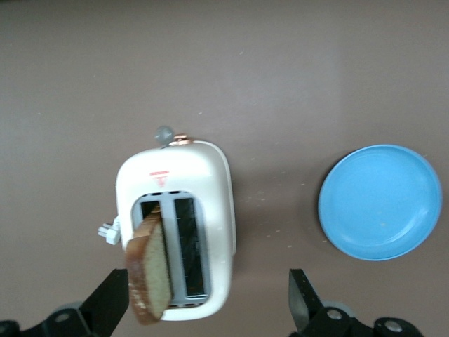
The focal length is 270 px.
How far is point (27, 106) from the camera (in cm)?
48.2
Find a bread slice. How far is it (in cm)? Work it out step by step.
Pixel: (150, 291)
Opposite edges: (140, 225), (154, 322)
Size in pixels = sqrt((154 - 140)^2 + (322 - 225)^2) = 98 px
Actual size: about 10.3 cm
Depth = focal length * actual size / size in pixels = 270 * 10.3 / 98 = 28.4 cm
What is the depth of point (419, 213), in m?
0.461
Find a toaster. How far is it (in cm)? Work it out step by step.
Pixel: (181, 178)
Opposite edges: (160, 148), (174, 319)
Size in pixels = sqrt((174 - 160)^2 + (319 - 148)^2) = 172 px
Actual size: about 21.9 cm
Depth = focal length * actual size / size in pixels = 270 * 21.9 / 172 = 34.4 cm
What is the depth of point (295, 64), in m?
0.450
